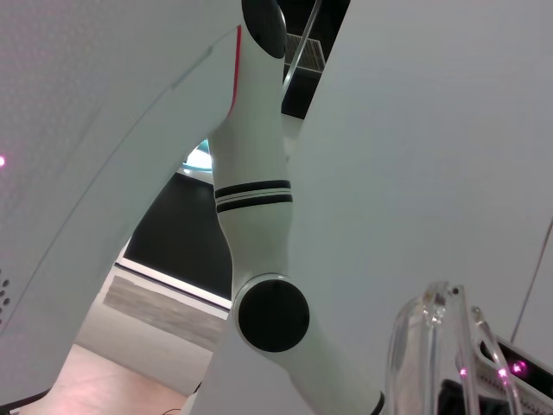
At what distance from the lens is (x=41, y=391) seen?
278mm

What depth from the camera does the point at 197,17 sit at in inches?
11.13

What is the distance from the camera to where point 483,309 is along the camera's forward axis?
28.10 inches

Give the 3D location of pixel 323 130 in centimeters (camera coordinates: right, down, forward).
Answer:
(6.2, -12.1, 79.6)

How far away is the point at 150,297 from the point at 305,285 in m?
3.29

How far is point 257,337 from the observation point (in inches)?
16.37

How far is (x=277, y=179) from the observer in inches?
17.38

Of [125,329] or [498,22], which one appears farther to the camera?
[125,329]

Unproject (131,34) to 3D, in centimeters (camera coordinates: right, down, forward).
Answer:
(-6.7, -7.8, 23.6)

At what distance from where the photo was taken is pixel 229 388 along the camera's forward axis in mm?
771

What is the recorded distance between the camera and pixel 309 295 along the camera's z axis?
760 mm

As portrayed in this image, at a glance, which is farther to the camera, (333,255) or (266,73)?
(333,255)

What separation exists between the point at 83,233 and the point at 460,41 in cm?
68.4

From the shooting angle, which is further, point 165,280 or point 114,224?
point 165,280

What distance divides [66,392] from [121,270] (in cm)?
208.9

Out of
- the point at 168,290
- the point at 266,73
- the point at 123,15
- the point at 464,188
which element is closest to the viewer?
the point at 123,15

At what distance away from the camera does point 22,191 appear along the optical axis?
0.21m

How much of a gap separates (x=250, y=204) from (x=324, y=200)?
0.36 m

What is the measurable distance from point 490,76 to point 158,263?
3.80 m

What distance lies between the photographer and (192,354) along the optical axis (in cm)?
314.4

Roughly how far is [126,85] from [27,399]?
166 mm

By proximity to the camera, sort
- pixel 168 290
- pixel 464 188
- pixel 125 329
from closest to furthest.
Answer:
pixel 464 188
pixel 125 329
pixel 168 290

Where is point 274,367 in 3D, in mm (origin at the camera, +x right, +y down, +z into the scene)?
(-12, 229, 763)
